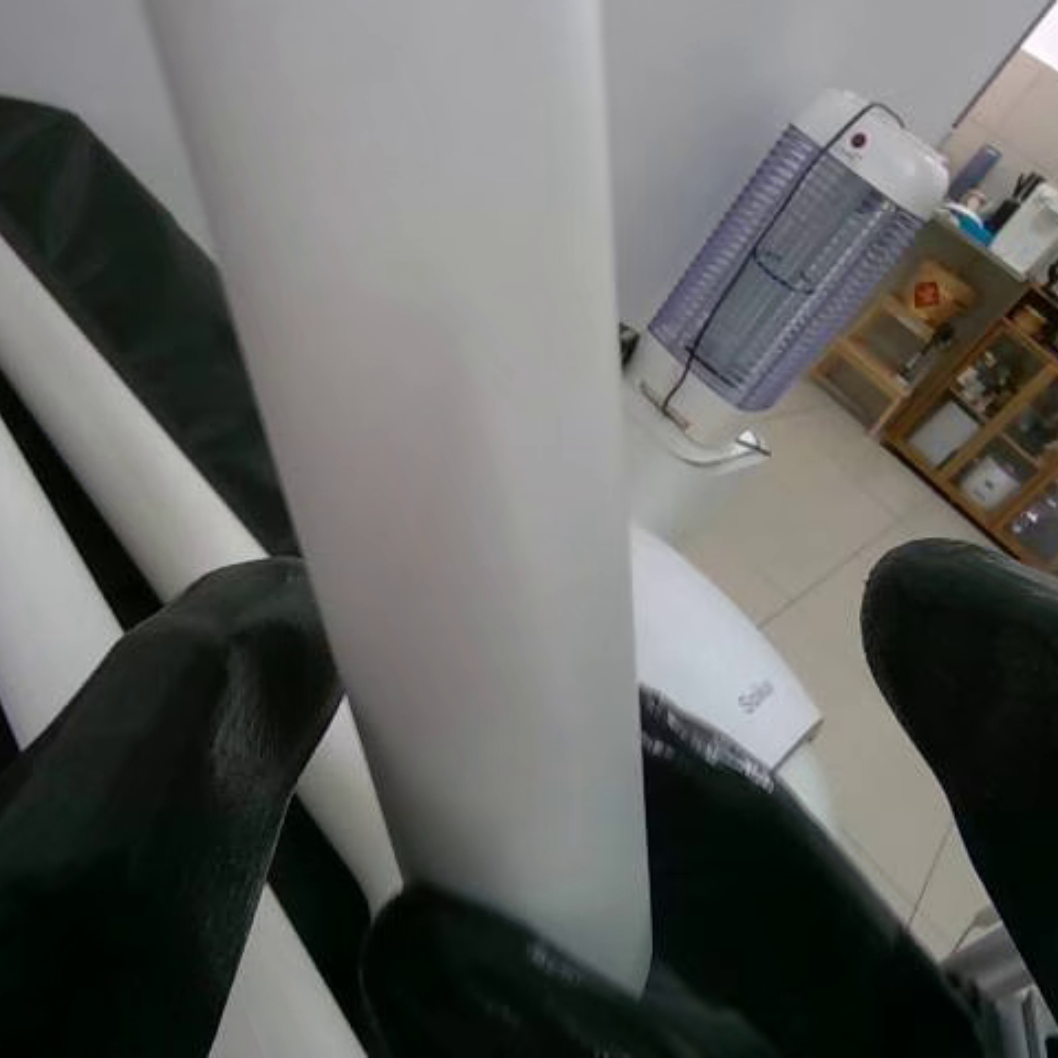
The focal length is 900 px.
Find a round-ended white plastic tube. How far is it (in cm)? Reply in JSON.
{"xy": [402, 155], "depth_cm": 5.6}
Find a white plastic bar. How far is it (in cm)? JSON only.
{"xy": [177, 527], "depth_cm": 25.4}
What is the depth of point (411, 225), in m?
0.058
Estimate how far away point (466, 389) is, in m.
0.062
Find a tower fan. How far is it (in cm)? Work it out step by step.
Location: (847, 186)
Edge pixels: (673, 420), (899, 118)
Span in the image = √((899 − 673)² + (420 − 118)²) = 377 px
Physical span ≈ 38.7 cm
Depth = focal length × physical span / span in the image = 900 × 38.7 / 377 = 92.4 cm
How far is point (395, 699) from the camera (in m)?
0.074
